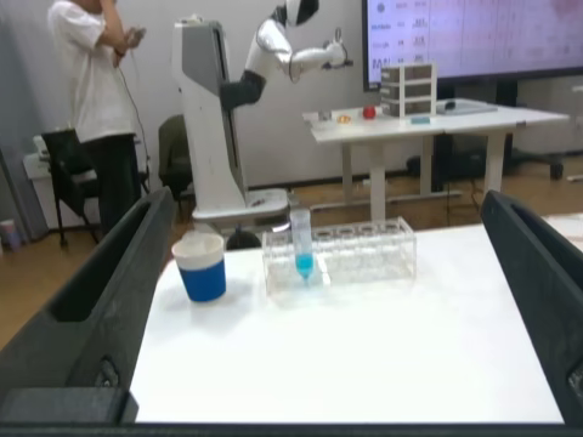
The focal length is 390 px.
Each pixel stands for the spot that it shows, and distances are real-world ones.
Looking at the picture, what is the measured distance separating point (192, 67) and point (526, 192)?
252.8 centimetres

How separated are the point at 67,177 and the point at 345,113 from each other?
5.665 ft

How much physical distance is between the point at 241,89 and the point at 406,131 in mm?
889

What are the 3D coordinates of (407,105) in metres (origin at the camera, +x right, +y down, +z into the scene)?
(0.642, -0.628, 2.154)

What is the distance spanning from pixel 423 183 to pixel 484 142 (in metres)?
0.993

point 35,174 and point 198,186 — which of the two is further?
point 35,174

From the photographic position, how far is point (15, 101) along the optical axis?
2922 mm

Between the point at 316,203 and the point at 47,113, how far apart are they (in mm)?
2308

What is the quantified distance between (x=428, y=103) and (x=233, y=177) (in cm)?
116.4

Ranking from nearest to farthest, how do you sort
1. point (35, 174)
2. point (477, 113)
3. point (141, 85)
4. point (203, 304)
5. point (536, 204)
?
point (203, 304) < point (477, 113) < point (536, 204) < point (35, 174) < point (141, 85)

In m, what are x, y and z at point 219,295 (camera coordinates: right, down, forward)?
(-0.111, 0.119, 0.607)

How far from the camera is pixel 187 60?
2002 mm

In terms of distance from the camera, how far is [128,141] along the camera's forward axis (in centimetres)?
207.4

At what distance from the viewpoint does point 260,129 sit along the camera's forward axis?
3.470m

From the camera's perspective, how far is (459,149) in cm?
344.7

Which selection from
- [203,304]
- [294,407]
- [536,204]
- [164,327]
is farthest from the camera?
[536,204]

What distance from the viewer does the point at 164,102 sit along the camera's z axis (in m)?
3.321

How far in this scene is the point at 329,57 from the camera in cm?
171.9

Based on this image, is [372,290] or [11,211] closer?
[372,290]

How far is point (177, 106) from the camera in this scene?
334.0 centimetres

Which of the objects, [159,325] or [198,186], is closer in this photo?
[159,325]

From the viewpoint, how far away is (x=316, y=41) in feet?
10.547

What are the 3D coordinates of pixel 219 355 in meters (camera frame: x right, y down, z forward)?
(-0.090, 0.171, 0.492)
